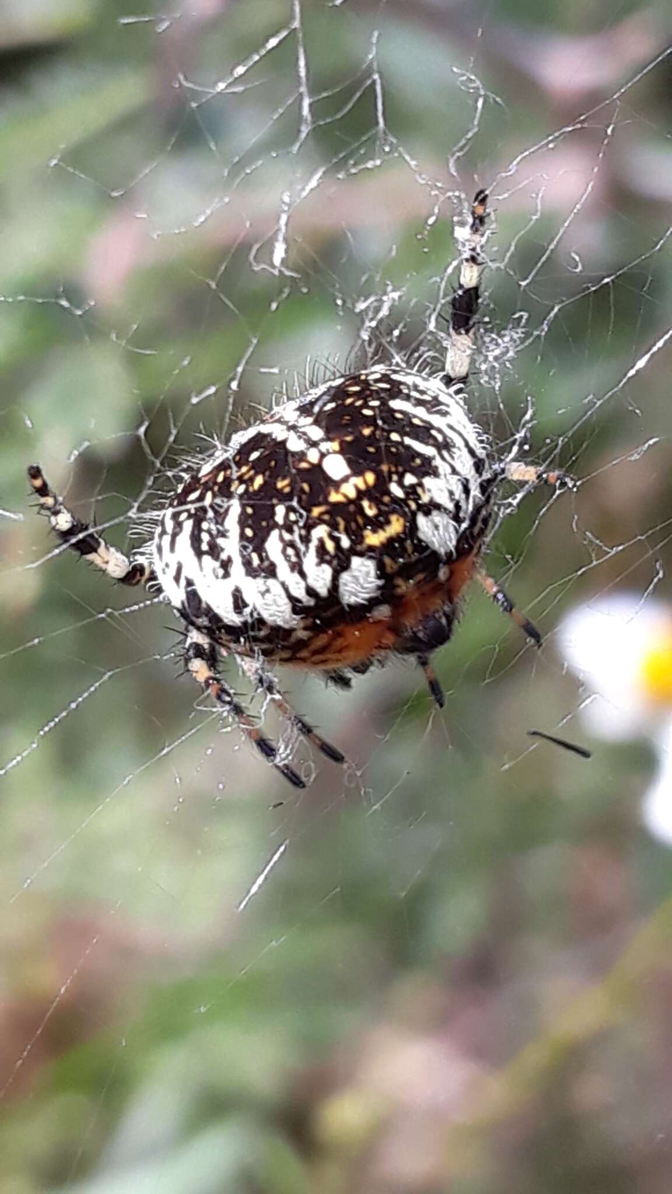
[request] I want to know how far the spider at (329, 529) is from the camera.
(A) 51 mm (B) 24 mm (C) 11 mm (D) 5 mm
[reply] A
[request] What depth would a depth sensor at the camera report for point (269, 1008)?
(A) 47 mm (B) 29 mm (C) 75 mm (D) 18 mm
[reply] C
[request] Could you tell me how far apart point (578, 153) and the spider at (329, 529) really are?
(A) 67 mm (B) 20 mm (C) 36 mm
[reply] C
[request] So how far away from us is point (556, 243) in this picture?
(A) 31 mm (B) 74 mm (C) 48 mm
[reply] B
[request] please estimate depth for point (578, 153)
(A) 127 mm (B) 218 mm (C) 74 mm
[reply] C
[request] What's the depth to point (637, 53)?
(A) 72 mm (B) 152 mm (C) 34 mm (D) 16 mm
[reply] A
